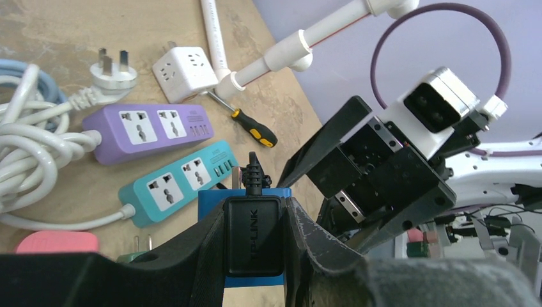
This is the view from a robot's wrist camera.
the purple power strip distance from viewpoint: 27.0 cm
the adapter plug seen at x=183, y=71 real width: 7.3 cm
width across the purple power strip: 5.1 cm
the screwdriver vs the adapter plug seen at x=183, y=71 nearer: the adapter plug
